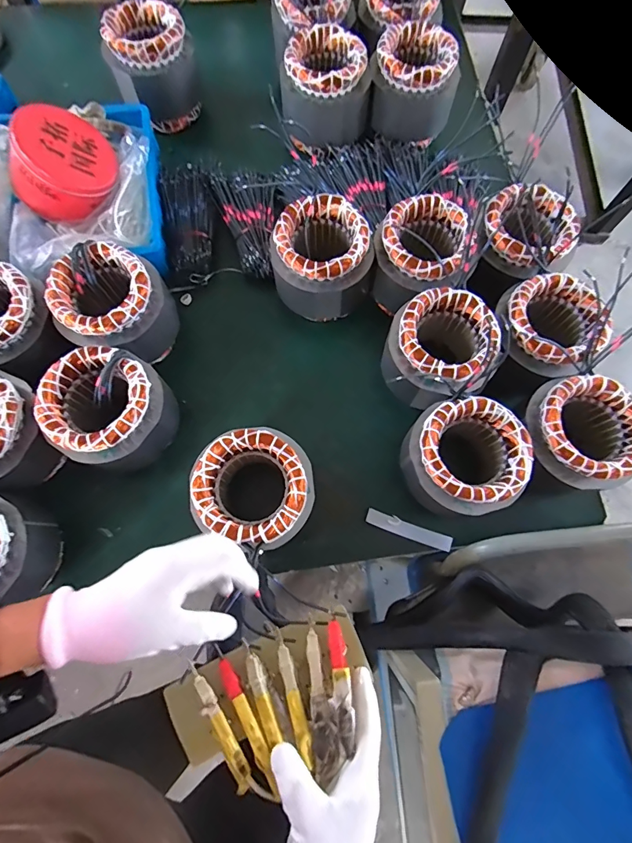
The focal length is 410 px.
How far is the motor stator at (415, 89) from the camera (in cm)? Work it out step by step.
Endpoints: (415, 21), (415, 143)
Real size ≈ 21.3 cm
Size in the image = 143 - 21 = 122 px
Distance = focal length * real size / size in the image = 410 * 21.3 / 122 = 71.6 cm
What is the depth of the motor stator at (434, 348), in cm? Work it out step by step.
Endpoints: (429, 289), (429, 406)
Real size ≈ 16.5 cm
Size in the image = 406 - 289 = 117 px
Distance = focal length * real size / size in the image = 410 * 16.5 / 117 = 57.8 cm
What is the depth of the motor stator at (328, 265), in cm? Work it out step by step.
Endpoints: (323, 193), (323, 322)
Real size ≈ 19.5 cm
Size in the image = 322 - 193 = 129 px
Distance = focal length * real size / size in the image = 410 * 19.5 / 129 = 62.0 cm
